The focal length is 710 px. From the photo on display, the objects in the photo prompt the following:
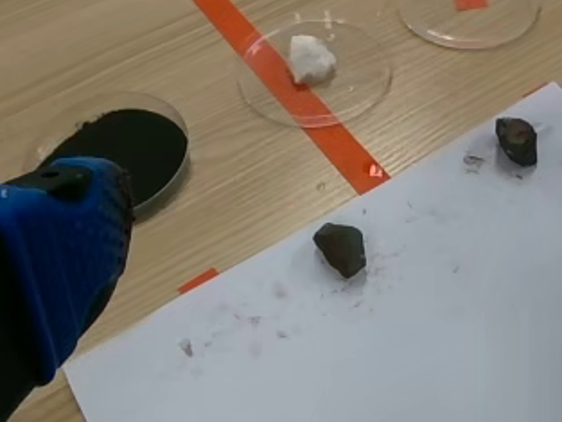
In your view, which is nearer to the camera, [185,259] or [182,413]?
[182,413]

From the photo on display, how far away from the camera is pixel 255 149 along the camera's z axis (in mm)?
390

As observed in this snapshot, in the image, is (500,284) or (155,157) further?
(155,157)

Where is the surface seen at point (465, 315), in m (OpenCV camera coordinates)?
(0.084, 0.048, 0.317)

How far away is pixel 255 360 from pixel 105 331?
7.2cm

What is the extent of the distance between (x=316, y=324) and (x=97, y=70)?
222 mm

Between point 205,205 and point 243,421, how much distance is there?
0.385ft

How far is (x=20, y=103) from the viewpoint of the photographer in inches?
17.06

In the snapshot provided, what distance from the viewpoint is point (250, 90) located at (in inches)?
16.41

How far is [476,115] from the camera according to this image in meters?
0.39

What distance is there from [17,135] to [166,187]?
104 millimetres

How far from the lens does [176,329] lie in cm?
33.1

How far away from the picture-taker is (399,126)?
15.27 inches

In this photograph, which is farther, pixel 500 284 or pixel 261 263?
pixel 261 263

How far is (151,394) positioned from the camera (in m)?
0.32

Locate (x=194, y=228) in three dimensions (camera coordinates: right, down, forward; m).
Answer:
(-0.043, 0.009, 0.364)

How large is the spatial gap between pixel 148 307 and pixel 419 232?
0.442ft

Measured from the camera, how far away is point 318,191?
36.8 centimetres

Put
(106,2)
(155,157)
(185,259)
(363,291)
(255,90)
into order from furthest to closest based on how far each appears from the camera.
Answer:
(106,2) > (255,90) > (155,157) > (185,259) > (363,291)

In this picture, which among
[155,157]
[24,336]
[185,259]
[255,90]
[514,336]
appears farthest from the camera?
[255,90]

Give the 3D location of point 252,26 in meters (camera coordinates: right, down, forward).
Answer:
(-0.018, -0.118, 0.451)

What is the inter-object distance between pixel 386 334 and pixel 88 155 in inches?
7.61

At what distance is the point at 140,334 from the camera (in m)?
0.33
